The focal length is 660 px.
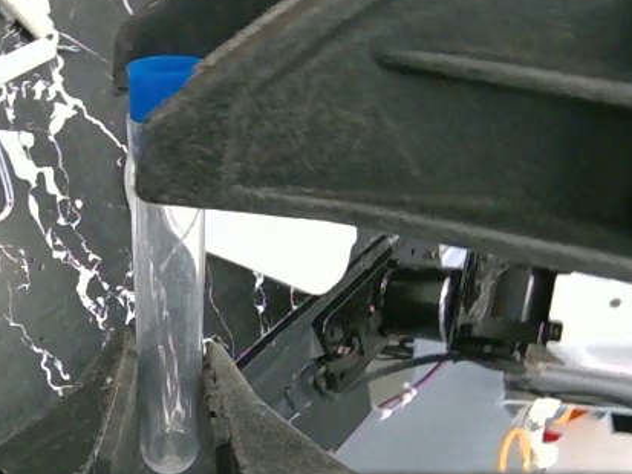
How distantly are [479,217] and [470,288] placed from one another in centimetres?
43.7

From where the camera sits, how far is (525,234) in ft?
0.333

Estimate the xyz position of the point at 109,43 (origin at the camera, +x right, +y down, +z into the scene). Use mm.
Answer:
(-109, -103, 339)

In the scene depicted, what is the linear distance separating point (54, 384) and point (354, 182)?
27.1cm

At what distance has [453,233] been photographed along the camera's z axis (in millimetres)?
100

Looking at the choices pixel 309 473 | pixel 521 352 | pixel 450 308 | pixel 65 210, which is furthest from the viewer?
pixel 450 308

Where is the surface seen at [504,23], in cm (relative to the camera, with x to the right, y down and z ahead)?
(2.3, -2.7, 9.3)

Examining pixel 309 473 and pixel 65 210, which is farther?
pixel 65 210

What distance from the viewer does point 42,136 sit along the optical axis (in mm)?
306

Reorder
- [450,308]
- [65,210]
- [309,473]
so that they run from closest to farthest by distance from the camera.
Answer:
1. [309,473]
2. [65,210]
3. [450,308]

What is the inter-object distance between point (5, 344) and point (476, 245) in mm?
261

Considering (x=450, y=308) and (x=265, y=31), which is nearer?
(x=265, y=31)

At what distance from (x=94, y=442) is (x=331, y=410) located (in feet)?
1.546

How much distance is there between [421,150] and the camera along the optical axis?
98 millimetres

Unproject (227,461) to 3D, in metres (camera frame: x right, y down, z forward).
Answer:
(-0.011, 0.027, 0.077)

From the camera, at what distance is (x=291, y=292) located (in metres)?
0.483

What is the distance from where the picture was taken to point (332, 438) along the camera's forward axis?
21.27 inches

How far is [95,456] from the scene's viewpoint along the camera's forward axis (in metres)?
0.074

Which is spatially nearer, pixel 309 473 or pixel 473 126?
pixel 309 473

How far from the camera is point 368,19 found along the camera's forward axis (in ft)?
0.286

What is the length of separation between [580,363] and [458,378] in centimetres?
26.1

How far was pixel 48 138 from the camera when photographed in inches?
12.19
